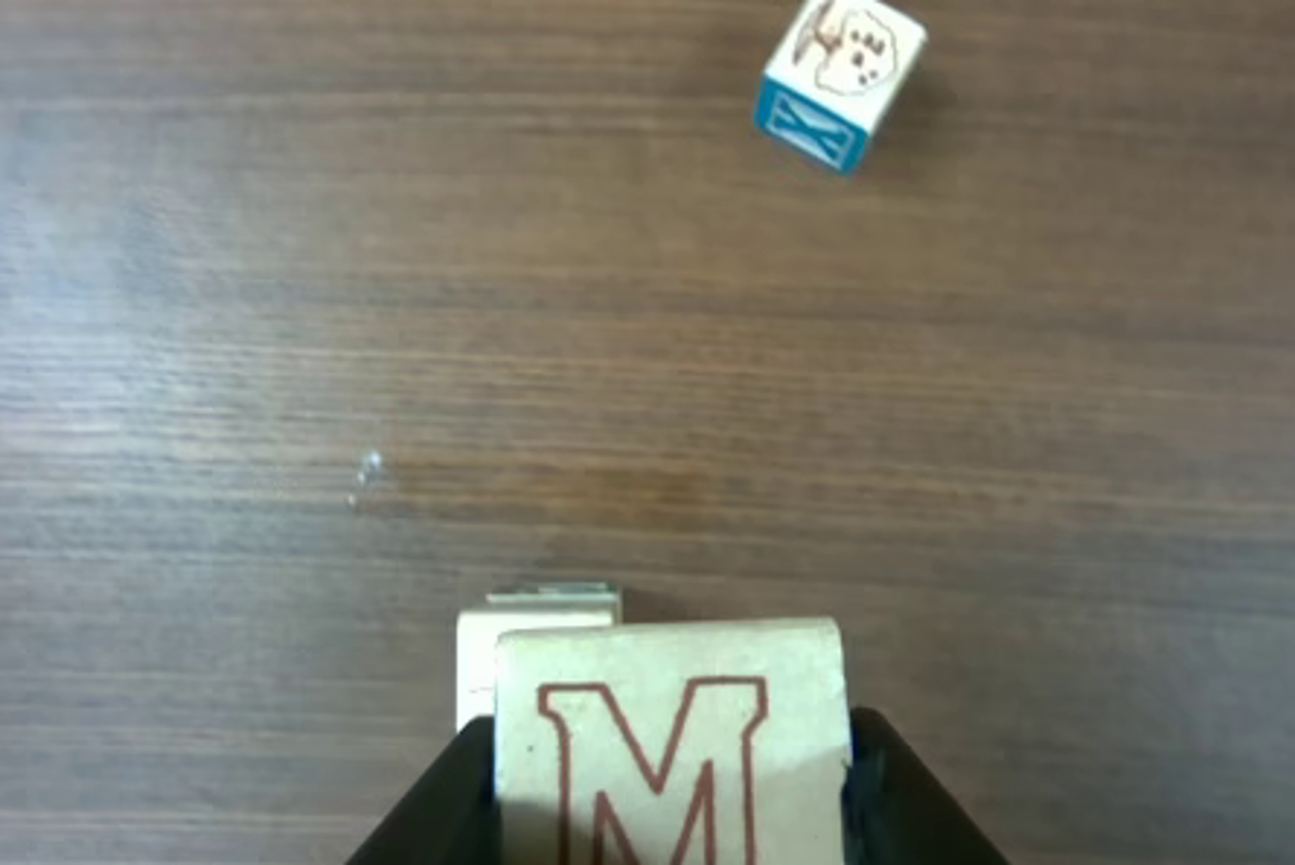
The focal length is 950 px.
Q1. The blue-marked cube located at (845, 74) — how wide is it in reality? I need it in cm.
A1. Just about 3 cm.

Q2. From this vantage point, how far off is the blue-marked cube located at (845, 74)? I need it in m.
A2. I'd estimate 0.23 m.

